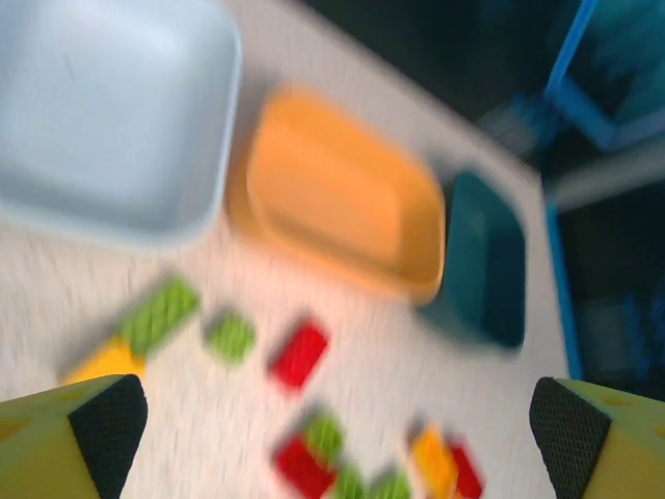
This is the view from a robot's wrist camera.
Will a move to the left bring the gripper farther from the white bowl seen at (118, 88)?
nope
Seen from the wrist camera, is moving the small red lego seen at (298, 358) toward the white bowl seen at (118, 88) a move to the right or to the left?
left
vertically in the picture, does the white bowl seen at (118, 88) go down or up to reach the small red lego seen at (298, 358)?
down
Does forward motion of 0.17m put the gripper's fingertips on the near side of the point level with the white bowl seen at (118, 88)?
yep
